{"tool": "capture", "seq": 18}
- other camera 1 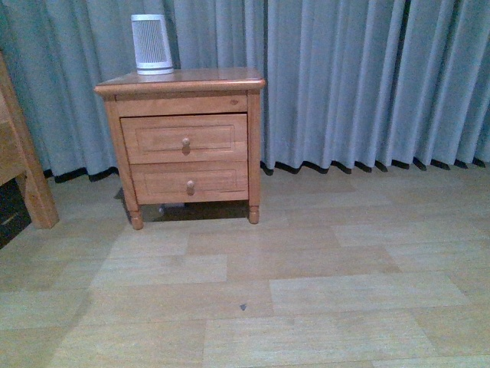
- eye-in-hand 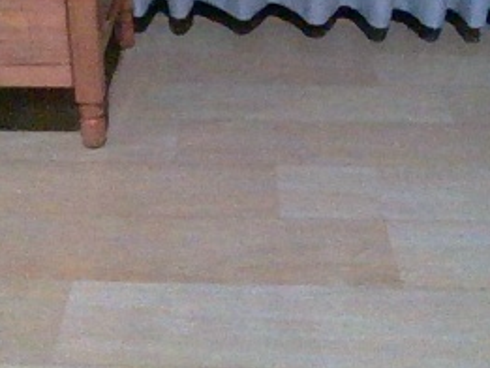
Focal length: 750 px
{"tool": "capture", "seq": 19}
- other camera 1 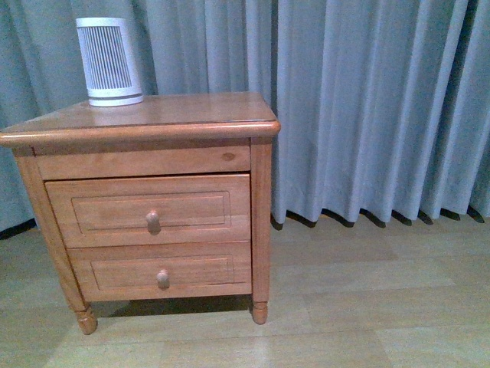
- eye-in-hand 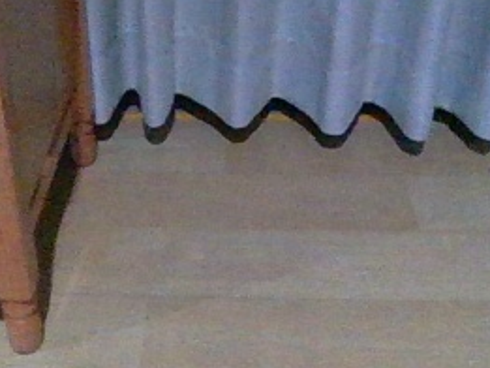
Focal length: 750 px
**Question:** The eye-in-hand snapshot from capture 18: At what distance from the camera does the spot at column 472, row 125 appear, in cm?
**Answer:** Approx. 123 centimeters.

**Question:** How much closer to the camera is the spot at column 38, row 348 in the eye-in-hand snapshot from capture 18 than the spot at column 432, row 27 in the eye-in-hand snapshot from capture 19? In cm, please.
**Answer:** 22 centimeters.

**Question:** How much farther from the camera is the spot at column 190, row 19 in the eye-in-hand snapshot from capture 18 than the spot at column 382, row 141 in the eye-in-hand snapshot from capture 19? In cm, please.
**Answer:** 31 centimeters.

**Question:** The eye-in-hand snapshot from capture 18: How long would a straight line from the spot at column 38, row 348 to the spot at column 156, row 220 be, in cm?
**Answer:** Approx. 26 centimeters.

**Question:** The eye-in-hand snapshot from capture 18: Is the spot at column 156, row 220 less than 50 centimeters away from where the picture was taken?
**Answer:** Nope.

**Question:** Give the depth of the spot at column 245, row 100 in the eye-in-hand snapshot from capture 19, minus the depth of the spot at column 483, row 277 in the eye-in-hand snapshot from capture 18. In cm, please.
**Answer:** 18 centimeters.

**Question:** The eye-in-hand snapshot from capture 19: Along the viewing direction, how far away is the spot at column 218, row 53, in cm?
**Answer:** Approx. 108 centimeters.

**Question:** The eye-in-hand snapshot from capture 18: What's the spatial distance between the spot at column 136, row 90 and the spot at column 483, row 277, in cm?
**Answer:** Approx. 65 centimeters.

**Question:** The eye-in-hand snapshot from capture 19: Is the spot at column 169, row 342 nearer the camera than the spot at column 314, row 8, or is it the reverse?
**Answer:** The spot at column 169, row 342.

